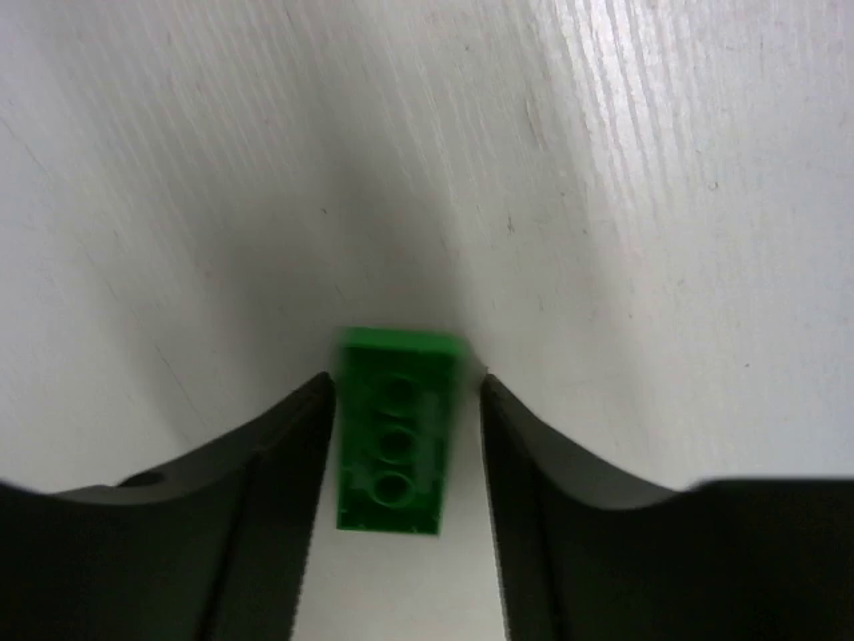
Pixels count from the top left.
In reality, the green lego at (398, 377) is 3.0 centimetres wide.
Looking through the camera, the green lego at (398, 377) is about 13.6 centimetres away.
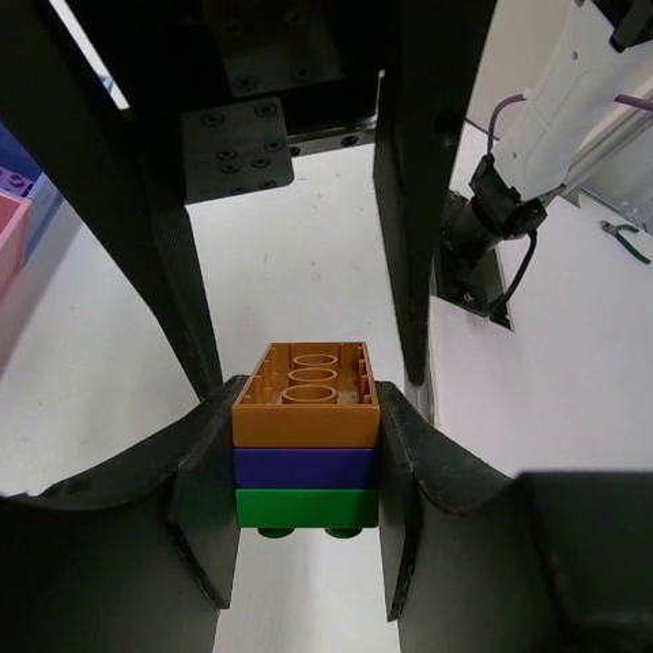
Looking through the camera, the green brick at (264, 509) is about 11.9 centimetres away.
